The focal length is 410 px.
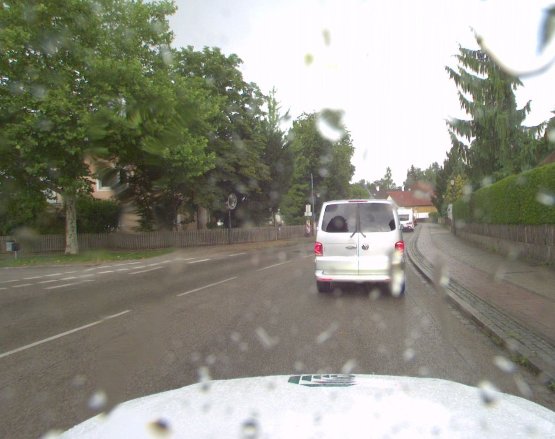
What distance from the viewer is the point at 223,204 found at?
2577 centimetres

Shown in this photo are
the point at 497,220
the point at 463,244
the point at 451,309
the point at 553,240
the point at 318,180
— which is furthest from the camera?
the point at 318,180

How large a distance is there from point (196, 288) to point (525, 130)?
1770 centimetres

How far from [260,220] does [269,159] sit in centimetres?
412

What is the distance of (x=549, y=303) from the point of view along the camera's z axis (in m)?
6.01

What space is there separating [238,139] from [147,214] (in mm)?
6984

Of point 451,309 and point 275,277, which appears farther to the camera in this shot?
point 275,277

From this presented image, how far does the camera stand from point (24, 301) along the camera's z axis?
8784mm

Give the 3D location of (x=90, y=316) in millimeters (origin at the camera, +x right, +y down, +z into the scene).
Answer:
(-3098, 1603, 7262)

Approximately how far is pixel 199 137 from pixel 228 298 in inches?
509

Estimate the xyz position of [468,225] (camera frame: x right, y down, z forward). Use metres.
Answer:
(10.54, 0.34, 21.69)

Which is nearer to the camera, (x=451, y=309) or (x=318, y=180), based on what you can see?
(x=451, y=309)

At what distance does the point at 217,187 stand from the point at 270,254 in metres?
6.75

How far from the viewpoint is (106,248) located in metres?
24.5

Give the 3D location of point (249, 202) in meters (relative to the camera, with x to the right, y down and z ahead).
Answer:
(-1.65, -1.10, 26.89)

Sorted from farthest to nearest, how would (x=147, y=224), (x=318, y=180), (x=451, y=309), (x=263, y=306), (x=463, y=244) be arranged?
1. (x=318, y=180)
2. (x=147, y=224)
3. (x=463, y=244)
4. (x=263, y=306)
5. (x=451, y=309)

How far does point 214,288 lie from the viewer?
9713mm

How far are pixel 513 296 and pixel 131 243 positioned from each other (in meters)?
21.4

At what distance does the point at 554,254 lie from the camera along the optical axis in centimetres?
982

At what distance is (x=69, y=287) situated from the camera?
10.9 metres

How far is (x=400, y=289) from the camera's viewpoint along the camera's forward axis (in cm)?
764

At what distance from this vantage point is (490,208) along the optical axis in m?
15.5

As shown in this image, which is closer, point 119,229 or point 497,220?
point 497,220
